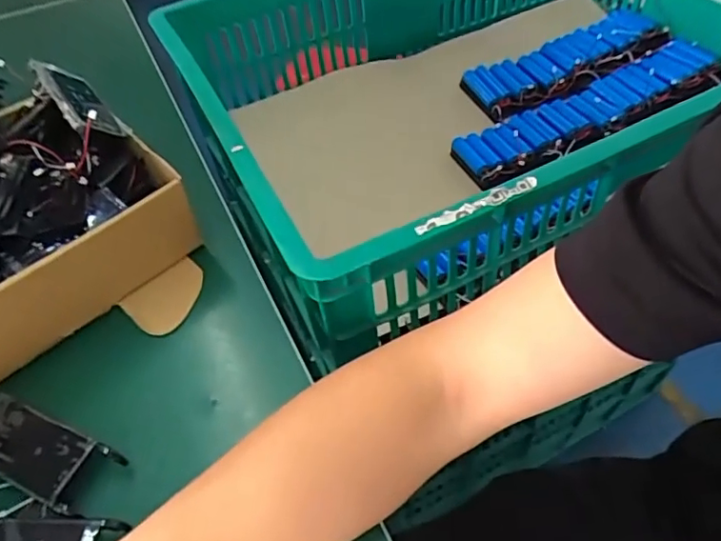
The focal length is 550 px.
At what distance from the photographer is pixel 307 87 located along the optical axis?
0.72 meters

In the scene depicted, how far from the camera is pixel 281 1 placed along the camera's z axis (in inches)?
26.70

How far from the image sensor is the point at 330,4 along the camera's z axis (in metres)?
0.74

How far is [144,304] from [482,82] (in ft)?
1.68

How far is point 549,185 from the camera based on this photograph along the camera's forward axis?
1.270ft

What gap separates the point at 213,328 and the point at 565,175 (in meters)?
0.29

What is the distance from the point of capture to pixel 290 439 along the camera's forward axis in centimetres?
28.5

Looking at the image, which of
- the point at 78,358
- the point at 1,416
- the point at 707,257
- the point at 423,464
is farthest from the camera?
the point at 78,358

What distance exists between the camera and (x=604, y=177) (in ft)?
1.43

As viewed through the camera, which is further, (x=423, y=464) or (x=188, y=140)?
(x=188, y=140)

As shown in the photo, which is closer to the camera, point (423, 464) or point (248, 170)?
point (423, 464)

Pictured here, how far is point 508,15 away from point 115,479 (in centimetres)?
75.2

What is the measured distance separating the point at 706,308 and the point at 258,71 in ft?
2.11

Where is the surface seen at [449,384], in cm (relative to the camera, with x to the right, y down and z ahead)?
(4.8, 6.1, 29.6)

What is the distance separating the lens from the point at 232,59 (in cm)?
71.5

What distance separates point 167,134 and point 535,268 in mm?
478

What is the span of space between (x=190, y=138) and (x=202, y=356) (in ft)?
0.89

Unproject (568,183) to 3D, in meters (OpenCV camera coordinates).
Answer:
(0.154, -0.065, 0.400)

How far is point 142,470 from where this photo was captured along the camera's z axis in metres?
0.36

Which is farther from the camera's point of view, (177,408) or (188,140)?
(188,140)

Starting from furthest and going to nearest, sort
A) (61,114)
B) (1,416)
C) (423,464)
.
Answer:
1. (61,114)
2. (1,416)
3. (423,464)

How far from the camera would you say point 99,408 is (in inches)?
14.83

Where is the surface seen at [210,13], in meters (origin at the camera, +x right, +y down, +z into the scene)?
(-0.179, -0.307, 0.644)
